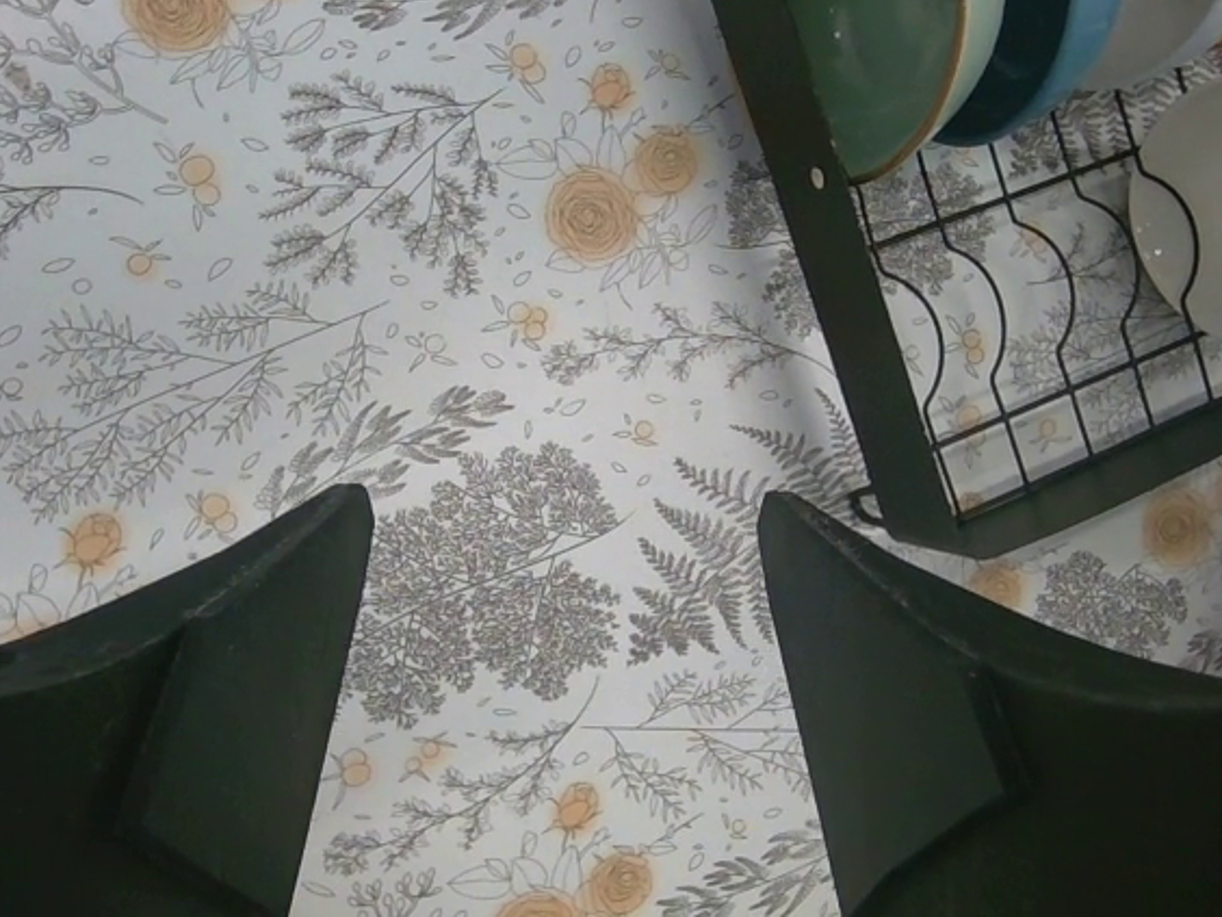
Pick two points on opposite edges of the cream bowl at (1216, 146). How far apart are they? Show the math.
Real size: about 10.6 cm
Edge pixels: (1204, 87), (1204, 330)
Size in pixels = 330 - 87 = 243 px
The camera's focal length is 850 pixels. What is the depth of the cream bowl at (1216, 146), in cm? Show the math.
Distance from the camera = focal length * real size / size in pixels = 850 * 10.6 / 243 = 37.1 cm
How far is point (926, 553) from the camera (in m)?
0.385
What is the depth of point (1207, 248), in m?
0.383
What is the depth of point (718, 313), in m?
0.368
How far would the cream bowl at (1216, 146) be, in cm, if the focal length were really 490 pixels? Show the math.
Distance from the camera = focal length * real size / size in pixels = 490 * 10.6 / 243 = 21.4 cm
